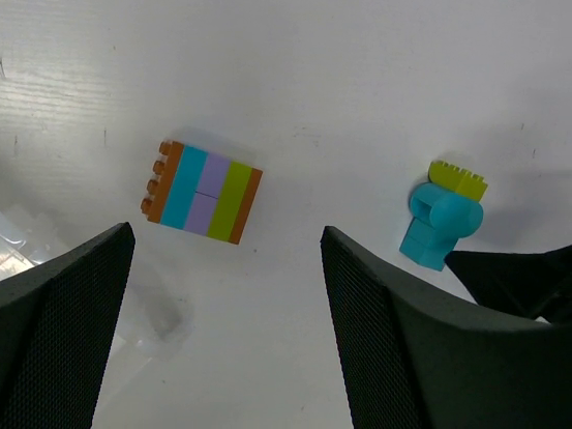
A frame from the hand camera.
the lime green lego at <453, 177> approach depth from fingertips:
170 mm
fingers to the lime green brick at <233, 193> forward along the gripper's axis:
118 mm
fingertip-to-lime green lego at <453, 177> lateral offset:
right by 206 mm
